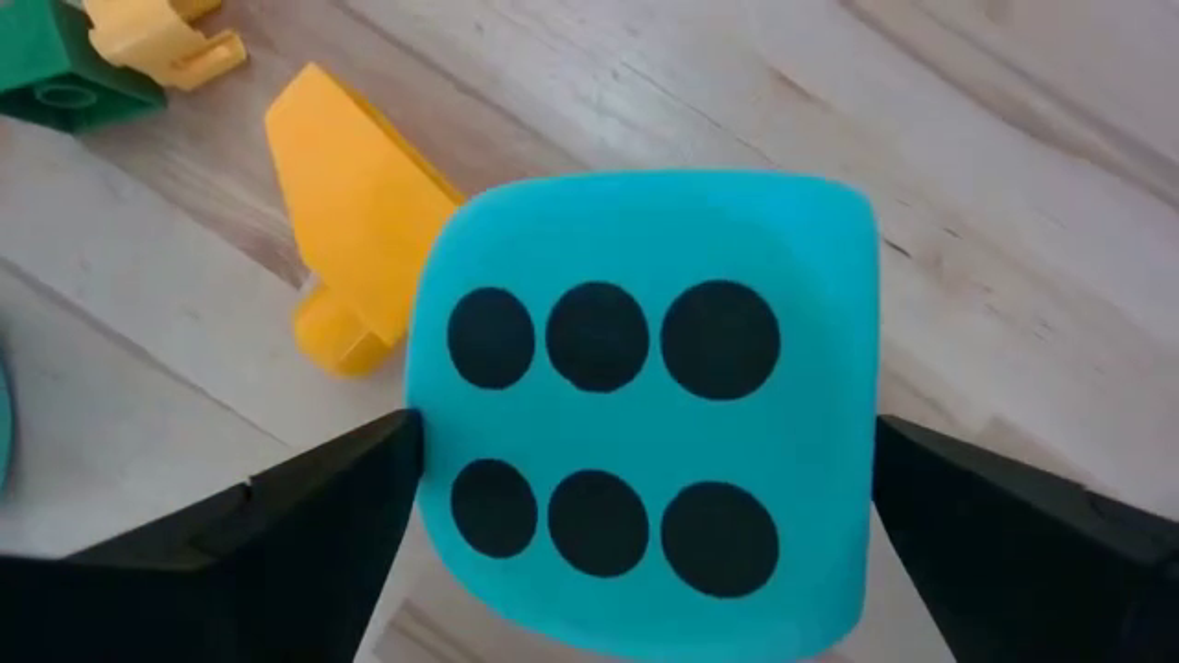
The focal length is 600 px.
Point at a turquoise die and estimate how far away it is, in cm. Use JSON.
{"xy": [636, 413], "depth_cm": 9.5}
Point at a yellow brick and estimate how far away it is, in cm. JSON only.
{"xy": [360, 203], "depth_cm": 14.6}
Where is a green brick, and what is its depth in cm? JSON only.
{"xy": [63, 83], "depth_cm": 15.5}
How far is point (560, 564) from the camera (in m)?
0.101
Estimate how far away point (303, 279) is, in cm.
18.1
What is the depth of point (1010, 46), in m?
0.169
